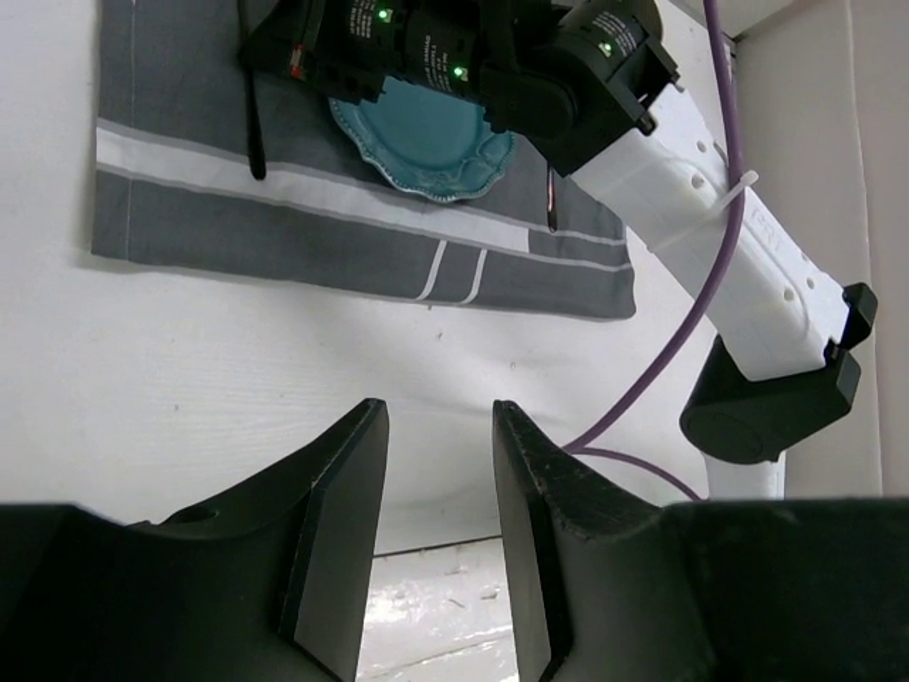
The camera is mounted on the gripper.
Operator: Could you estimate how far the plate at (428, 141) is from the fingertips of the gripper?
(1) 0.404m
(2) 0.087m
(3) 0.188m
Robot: (1) 0.404m
